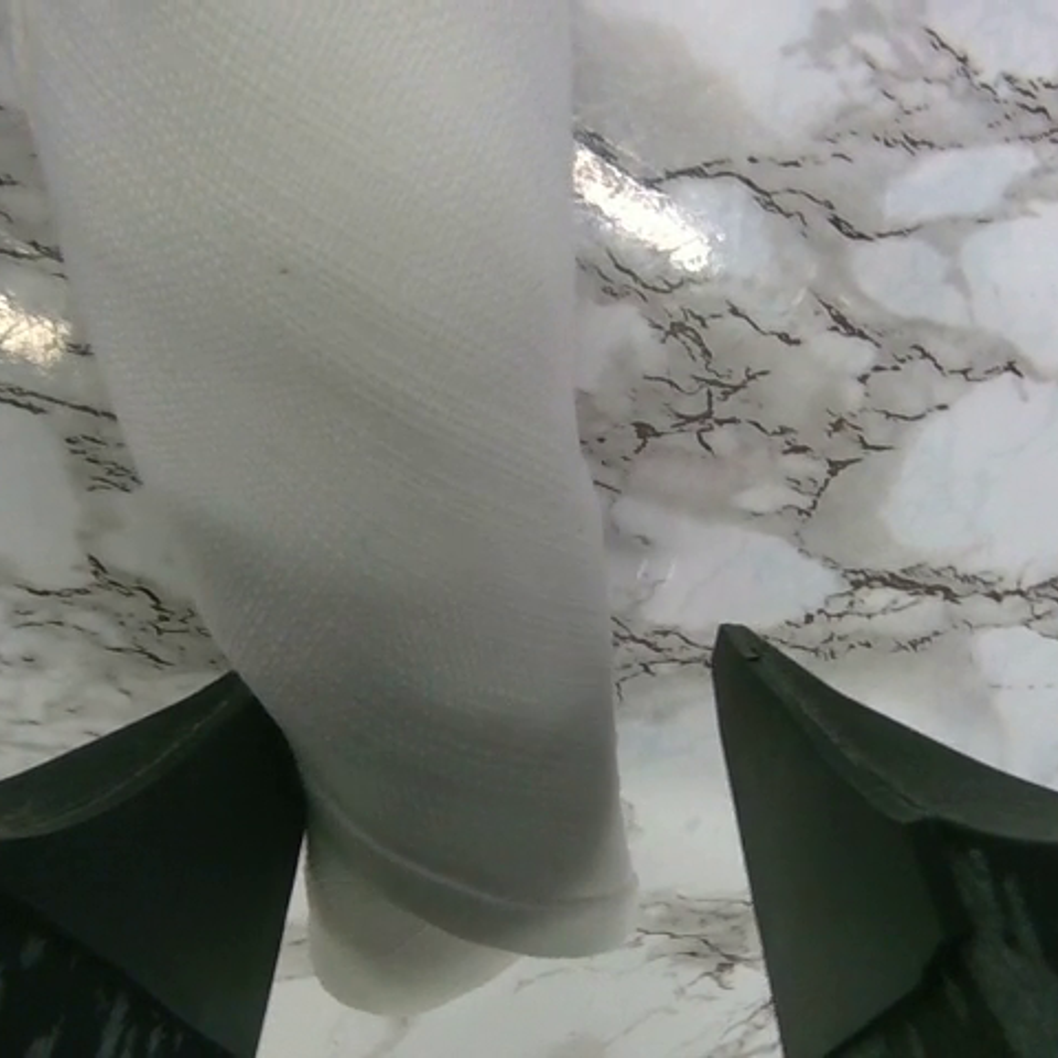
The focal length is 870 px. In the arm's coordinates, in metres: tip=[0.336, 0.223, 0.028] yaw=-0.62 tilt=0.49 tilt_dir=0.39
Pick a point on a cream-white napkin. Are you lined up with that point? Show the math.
Cream-white napkin: at (311, 197)
Going straight down, the gripper lands at: (519, 648)
Gap right in the image ≈ -0.025 m
Gap up in the image ≈ 0.075 m
Image right, in the arm's axes = (cos(yaw), sin(yaw)) = (cos(-0.62), sin(-0.62)) = (0.814, -0.581)
Image up, in the arm's axes = (-sin(yaw), cos(yaw)) = (0.581, 0.814)
Move = gap right * image right + gap up * image up = -0.025 * (0.814, -0.581) + 0.075 * (0.581, 0.814) = (0.023, 0.076) m
New position = tip + move = (0.336, 0.223) + (0.023, 0.076) = (0.359, 0.299) m
Length of the move = sqrt(0.023^2 + 0.076^2) = 0.079 m
Lined up (within 0.02 m)? 0.079 >= 0.02, so no
